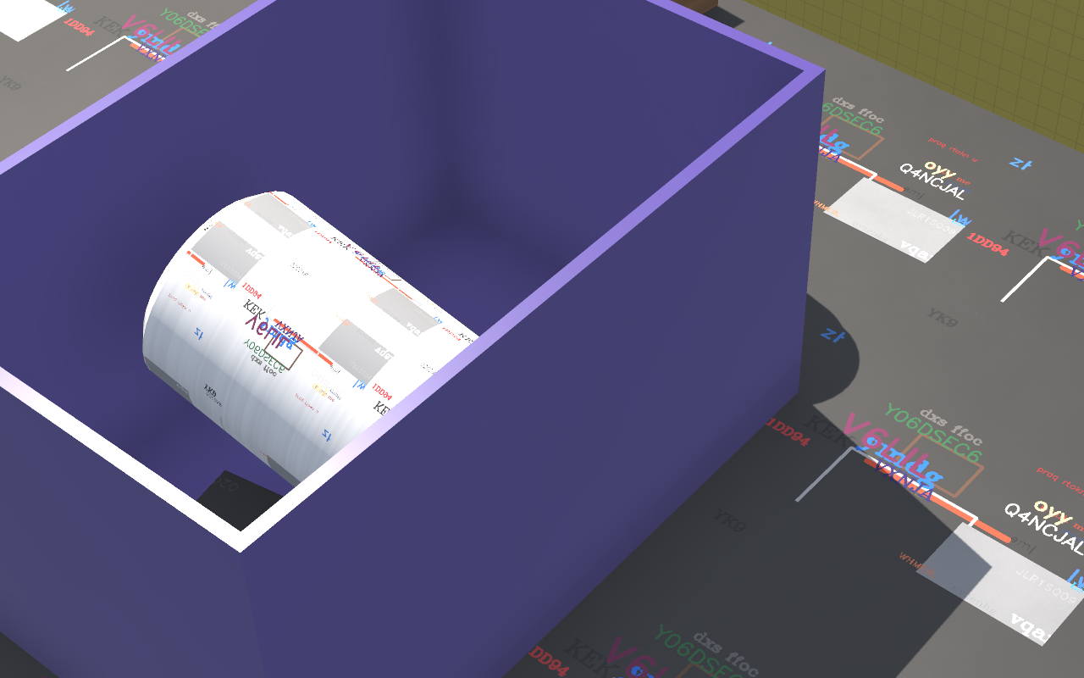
> What is the depth separation between the spot at [592, 21] and the spot at [876, 102], the farther of the two? Use a full sentence.
The extra depth of the spot at [876, 102] over the spot at [592, 21] is 0.199 m.
> How far away does the spot at [218, 100] sit from the point where this was shot? Use a full sentence.
The camera sees the spot at [218, 100] at a depth of 0.798 m.
> distance camera the spot at [728, 310]
Use a full sentence.
The estimated depth of the spot at [728, 310] from the camera is 0.784 m.
> I'd like the distance from the camera to the spot at [269, 107]. Tell me briefly.
The depth of the spot at [269, 107] is 0.825 m.
> What is the Euclidean distance between the spot at [592, 21] and the spot at [728, 310]? Use a full sentence.
The estimated distance from the spot at [728, 310] to the spot at [592, 21] is 0.133 m.
> Need depth of the spot at [842, 419] from the camera. Tell me briefly.
The scene depth at the spot at [842, 419] is 0.862 m.
> In three-dimensional space, how far apart are the spot at [294, 194] and the spot at [842, 419]? Use a full sentence.
Measured in 3D, the distance from the spot at [294, 194] to the spot at [842, 419] is 0.250 m.
